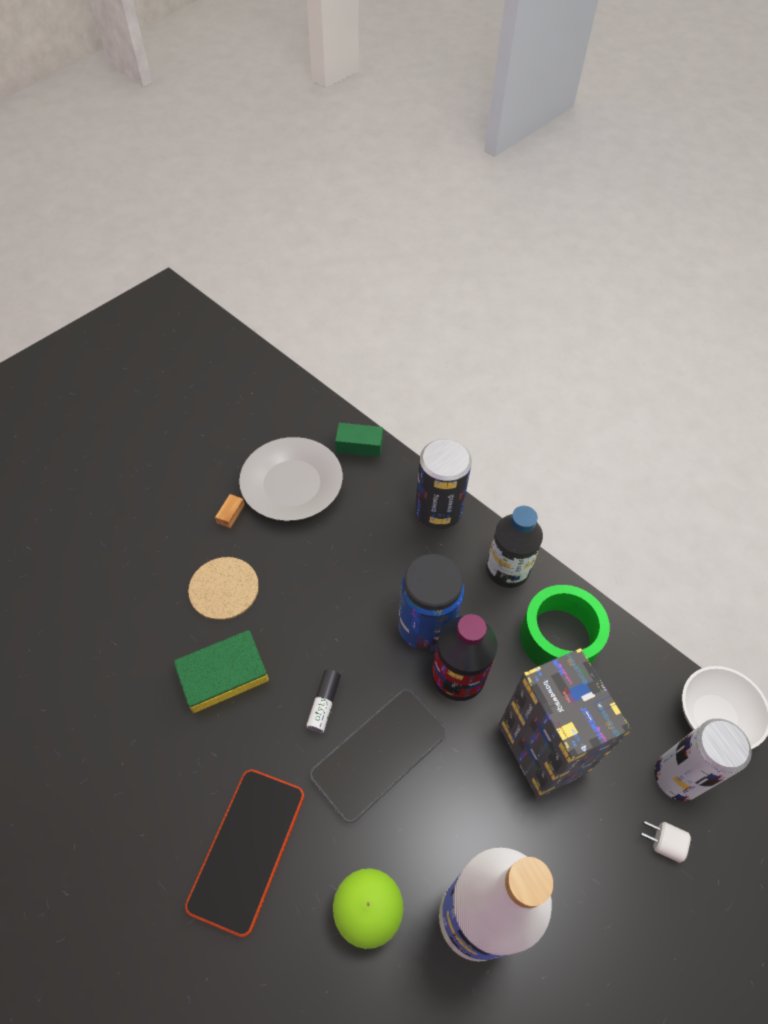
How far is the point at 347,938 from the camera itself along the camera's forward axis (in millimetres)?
697

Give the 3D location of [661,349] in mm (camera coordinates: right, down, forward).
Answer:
(872, -510, 2287)

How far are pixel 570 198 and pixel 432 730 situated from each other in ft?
7.999

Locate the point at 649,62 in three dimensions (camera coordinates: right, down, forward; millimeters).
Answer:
(1201, -2033, 3293)

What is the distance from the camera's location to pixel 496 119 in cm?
274.3

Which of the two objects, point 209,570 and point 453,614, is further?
point 209,570

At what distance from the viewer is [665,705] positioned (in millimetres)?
871

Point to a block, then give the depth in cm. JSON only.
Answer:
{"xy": [229, 511], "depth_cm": 99.2}

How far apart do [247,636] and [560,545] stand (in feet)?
3.884

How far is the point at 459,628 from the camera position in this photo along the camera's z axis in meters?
0.770

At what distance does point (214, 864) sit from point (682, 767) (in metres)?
0.497

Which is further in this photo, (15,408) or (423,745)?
(15,408)

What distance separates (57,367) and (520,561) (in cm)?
78.9

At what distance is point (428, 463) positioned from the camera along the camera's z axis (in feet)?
2.988

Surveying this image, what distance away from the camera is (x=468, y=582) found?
957mm

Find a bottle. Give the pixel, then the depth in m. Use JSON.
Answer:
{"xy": [514, 548], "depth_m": 0.878}

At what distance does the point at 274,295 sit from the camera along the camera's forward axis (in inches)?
94.22

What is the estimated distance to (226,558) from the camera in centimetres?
96.6

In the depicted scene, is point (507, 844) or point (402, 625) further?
point (402, 625)
